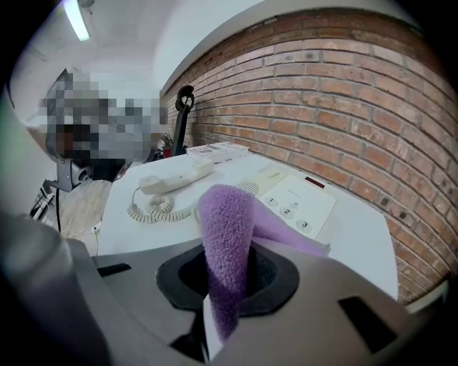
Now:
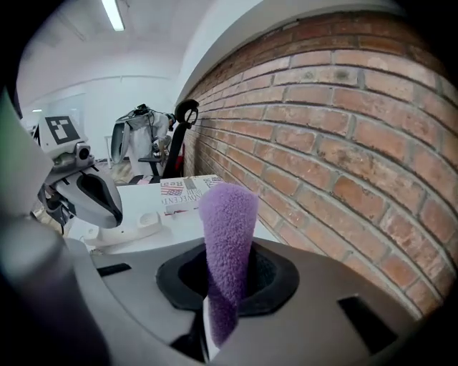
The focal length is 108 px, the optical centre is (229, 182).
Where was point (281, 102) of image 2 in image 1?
[273, 76]
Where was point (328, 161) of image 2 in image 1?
[310, 105]
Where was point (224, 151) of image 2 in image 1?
[229, 121]
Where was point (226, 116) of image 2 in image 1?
[226, 94]
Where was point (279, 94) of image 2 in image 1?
[270, 71]
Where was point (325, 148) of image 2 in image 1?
[307, 98]
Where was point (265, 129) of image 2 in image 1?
[265, 96]
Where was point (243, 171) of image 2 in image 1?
[252, 130]
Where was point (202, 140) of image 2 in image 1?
[201, 122]
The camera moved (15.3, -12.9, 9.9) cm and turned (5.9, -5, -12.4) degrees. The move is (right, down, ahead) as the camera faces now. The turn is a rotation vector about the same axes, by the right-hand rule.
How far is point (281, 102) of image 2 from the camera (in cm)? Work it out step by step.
Match in image 1: (273, 76)
Lens distortion: too large to triangulate
Estimated depth ≈ 24.7 cm
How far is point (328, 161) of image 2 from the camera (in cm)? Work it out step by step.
Match in image 1: (310, 105)
Lens distortion: too large to triangulate
Estimated depth ≈ 17.6 cm
